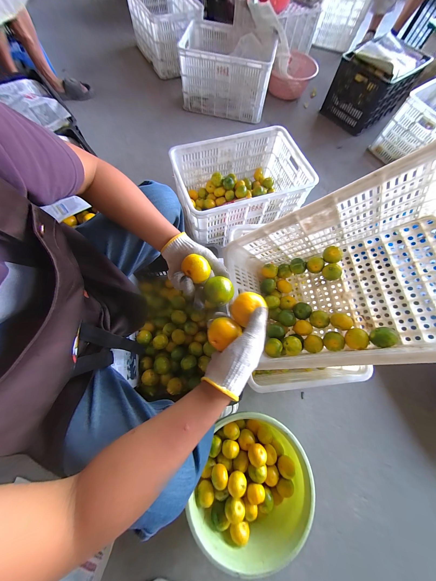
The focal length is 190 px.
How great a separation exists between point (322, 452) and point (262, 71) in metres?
1.848

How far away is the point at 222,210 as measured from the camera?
699mm

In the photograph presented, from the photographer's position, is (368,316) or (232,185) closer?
(368,316)

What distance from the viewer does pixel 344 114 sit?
51.13 inches

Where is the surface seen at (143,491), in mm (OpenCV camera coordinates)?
(-83, 221, 212)

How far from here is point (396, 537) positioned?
64.3cm

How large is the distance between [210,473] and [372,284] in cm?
76.6

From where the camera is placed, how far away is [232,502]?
57.7 centimetres

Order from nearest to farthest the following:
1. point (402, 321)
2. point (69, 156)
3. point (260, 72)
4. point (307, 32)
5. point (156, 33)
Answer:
1. point (69, 156)
2. point (402, 321)
3. point (260, 72)
4. point (156, 33)
5. point (307, 32)

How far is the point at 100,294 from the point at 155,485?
37.9 cm

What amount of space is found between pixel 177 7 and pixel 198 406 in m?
2.400

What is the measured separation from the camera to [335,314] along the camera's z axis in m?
0.583

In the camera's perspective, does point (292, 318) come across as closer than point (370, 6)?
Yes

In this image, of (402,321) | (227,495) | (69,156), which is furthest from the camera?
(227,495)

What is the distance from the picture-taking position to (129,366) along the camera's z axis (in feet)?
1.940

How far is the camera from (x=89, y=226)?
1.419 ft

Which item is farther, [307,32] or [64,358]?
[307,32]

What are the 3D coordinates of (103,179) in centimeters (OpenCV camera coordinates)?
(-19.4, -18.9, 32.5)

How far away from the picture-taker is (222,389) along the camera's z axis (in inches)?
9.67

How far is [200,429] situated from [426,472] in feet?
3.502

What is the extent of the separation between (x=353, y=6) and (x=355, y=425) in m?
2.871

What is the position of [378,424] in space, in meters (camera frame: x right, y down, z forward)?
(0.627, 0.521, 0.750)

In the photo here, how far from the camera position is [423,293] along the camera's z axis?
0.501 metres
